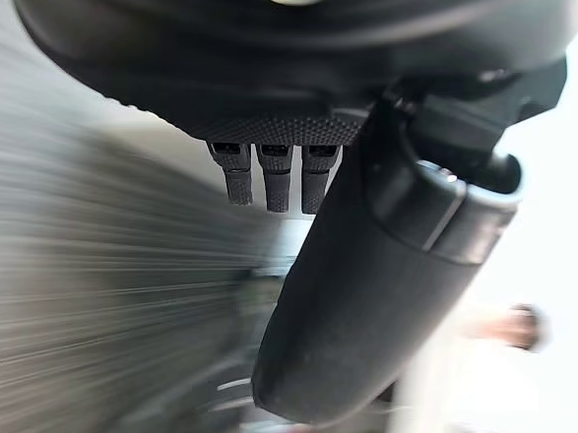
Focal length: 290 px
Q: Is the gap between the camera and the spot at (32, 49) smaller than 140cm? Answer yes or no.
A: yes
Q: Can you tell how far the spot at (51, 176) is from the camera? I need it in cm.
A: 60.8
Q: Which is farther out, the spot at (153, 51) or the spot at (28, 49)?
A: spot at (28, 49)
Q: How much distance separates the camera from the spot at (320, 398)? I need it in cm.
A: 6.5
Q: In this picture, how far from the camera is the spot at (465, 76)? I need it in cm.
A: 4.5
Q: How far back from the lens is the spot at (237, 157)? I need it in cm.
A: 12.2
